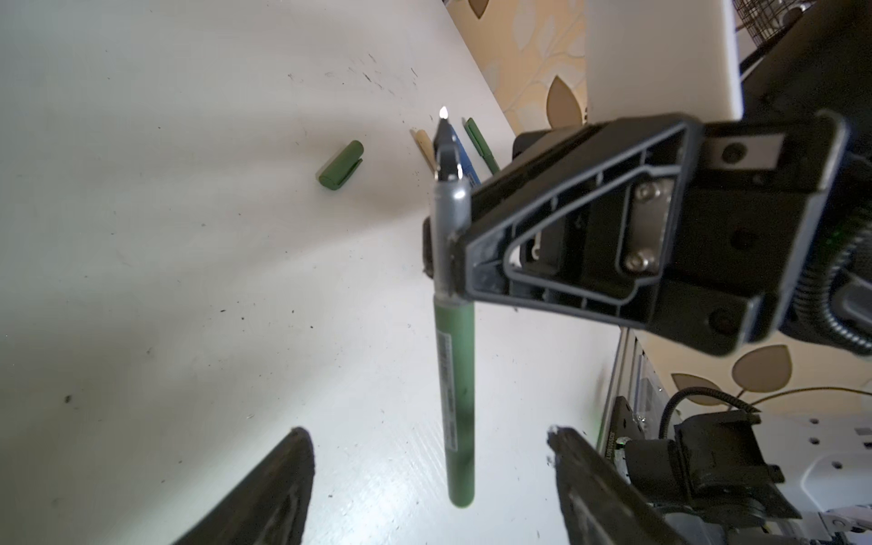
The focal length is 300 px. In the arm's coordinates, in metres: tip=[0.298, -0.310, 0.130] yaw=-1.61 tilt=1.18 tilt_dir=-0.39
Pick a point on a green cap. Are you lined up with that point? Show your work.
Green cap: pixel (341, 165)
Where the gripper would land if lowered straight down: (297, 465)
Error right in the picture ≈ -0.020 m, after correcting for the viewing angle (in raw pixels, the point is right of the landing spot)
Error up in the picture ≈ 0.199 m
Picture right, in the arm's axes = (cos(yaw), sin(yaw)) = (cos(-1.61), sin(-1.61)) = (-0.039, -0.999)
Picture up, in the arm's axes = (-sin(yaw), cos(yaw)) = (0.999, -0.039)
Move = error right × picture right + error up × picture up = -0.020 × (-0.039, -0.999) + 0.199 × (0.999, -0.039) = (0.200, 0.012) m
Target = tip + move = (0.298, -0.310) + (0.200, 0.012) = (0.498, -0.298) m
Length of the move = √(0.200² + 0.012²) = 0.200 m
Lined up (within 0.02 m)? 0.200 ≥ 0.02, so no
